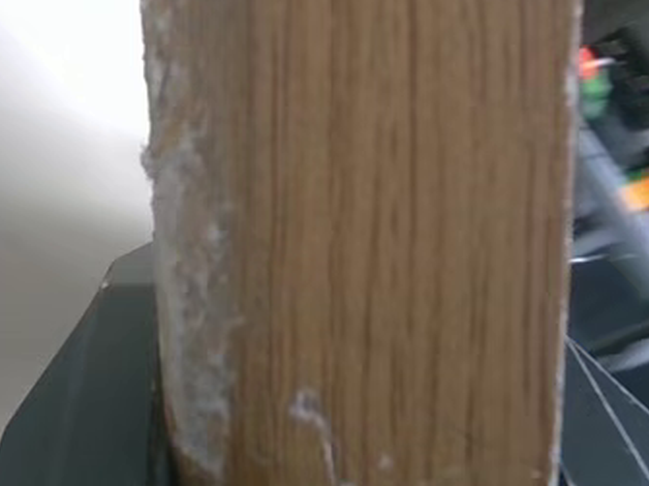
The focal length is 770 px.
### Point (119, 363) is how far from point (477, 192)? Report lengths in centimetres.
It comes to 3.4 centimetres.

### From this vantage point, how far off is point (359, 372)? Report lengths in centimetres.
Approximately 5.9 centimetres.

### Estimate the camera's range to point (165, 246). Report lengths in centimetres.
That's 6.0 centimetres.

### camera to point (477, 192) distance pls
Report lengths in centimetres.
It's about 6.1 centimetres away.

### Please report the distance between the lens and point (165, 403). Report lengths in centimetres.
Approximately 6.3 centimetres.

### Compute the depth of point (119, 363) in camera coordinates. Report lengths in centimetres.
Somewhere near 6.8 centimetres.

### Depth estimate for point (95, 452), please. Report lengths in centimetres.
About 6.0 centimetres.

